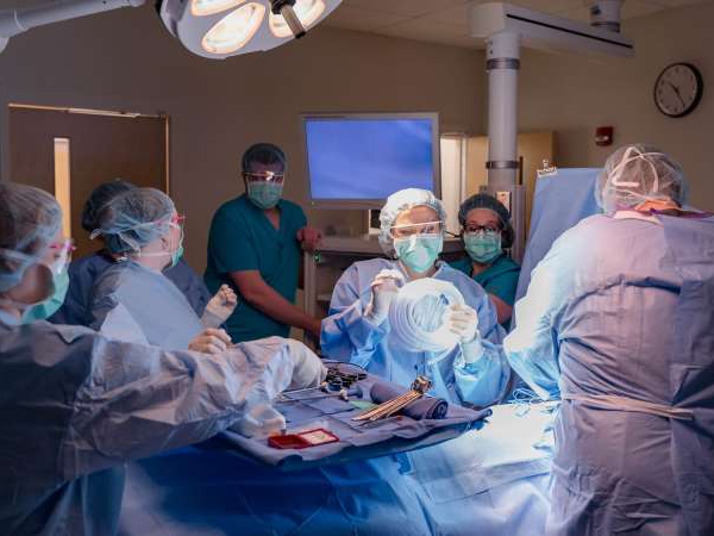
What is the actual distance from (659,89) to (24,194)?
402 cm

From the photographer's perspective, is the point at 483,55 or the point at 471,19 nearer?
the point at 471,19

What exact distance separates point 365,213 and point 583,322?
3.35 metres

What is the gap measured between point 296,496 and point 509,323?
4.07ft

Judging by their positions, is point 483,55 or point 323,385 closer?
point 323,385

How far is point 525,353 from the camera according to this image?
1828mm

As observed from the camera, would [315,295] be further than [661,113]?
No

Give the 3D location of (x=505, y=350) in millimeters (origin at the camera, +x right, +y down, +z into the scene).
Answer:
(367, 205, 1913)

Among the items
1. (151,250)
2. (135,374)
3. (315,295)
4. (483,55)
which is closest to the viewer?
(135,374)

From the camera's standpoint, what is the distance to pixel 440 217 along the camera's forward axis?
7.62ft

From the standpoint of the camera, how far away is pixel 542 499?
1684 mm

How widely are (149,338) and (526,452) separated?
2.91 feet

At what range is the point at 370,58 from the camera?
17.0 ft

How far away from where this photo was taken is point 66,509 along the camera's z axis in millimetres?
1263

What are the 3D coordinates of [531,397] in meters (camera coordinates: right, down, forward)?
(0.48, 0.36, 2.13)

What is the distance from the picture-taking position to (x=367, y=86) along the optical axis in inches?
204

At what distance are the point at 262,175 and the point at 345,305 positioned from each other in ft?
2.69

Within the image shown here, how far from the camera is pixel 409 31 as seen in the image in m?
5.12

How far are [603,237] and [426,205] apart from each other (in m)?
0.77

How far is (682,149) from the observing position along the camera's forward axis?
439 centimetres

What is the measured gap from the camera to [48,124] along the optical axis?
13.1ft

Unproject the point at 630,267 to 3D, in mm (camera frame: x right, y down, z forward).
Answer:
(552, -1, 1549)

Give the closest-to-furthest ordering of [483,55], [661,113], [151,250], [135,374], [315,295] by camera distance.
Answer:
[135,374] < [151,250] < [315,295] < [661,113] < [483,55]
